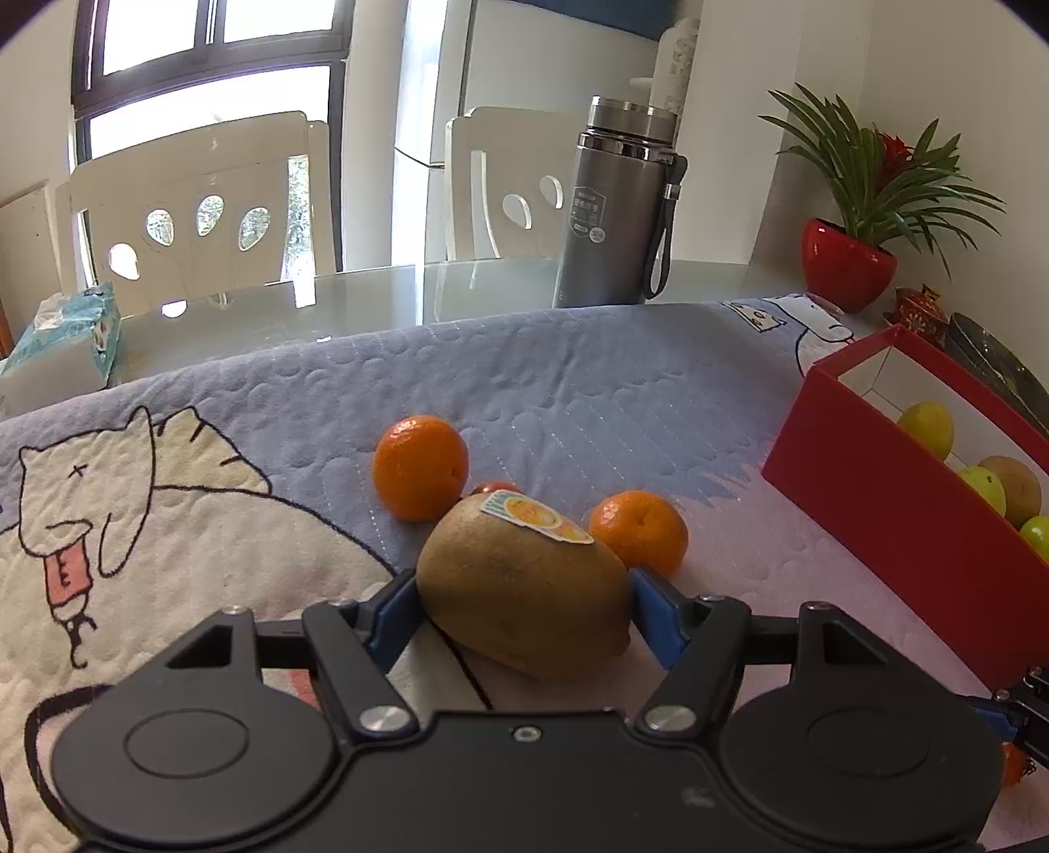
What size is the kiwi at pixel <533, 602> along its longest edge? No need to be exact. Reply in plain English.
The real-world length of the kiwi at pixel <533, 602> comes to approximately 6 centimetres.
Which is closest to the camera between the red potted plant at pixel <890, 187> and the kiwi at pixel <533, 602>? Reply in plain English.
Of the red potted plant at pixel <890, 187> and the kiwi at pixel <533, 602>, the lower depth value goes to the kiwi.
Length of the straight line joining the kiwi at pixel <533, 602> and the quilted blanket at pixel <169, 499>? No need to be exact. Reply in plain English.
The segment joining the kiwi at pixel <533, 602> and the quilted blanket at pixel <169, 499> has a length of 16 centimetres.
